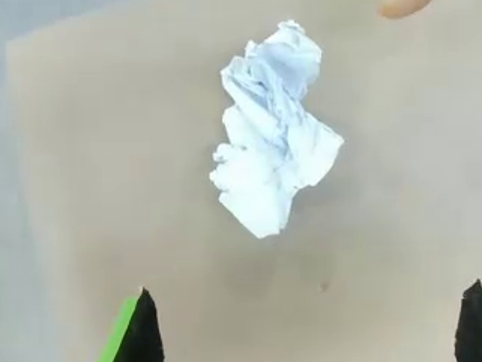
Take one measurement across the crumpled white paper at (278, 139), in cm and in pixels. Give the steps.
Actual span ≈ 8.0 cm
Edges: (267, 236), (292, 19)
Apparent span = sqrt((292 - 267)^2 + (236 - 19)^2) = 218 px
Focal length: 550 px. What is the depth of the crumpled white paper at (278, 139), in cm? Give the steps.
Distance from the camera = focal length * actual span / apparent span = 550 * 8.0 / 218 = 20.2 cm
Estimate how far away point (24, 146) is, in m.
0.243
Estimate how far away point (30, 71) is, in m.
0.242
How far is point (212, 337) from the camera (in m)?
0.239
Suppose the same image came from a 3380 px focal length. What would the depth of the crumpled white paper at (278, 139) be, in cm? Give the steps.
Distance from the camera = focal length * actual span / apparent span = 3380 * 8.0 / 218 = 124.0 cm
